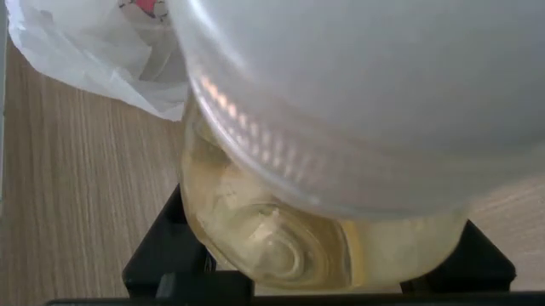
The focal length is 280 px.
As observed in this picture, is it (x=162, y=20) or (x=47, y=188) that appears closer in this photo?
(x=47, y=188)

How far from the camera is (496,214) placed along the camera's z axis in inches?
12.33

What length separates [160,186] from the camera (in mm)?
273

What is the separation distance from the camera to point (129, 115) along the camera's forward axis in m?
0.297

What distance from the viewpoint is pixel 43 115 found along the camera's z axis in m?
0.263

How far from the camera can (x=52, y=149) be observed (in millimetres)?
251

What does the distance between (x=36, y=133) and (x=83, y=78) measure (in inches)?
2.65

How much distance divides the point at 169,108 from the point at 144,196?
0.286 feet

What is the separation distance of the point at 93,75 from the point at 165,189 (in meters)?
0.130

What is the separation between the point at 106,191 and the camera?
25.1 cm

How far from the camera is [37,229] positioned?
0.218 meters

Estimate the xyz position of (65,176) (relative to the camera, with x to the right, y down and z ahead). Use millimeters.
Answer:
(-182, 21, 244)

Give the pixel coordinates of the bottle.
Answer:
(298, 221)

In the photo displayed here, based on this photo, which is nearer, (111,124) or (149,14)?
(111,124)

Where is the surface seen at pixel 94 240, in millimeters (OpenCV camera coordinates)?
(-147, 73, 229)

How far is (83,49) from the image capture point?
243 millimetres

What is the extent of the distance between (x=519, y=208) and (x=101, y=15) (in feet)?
1.649
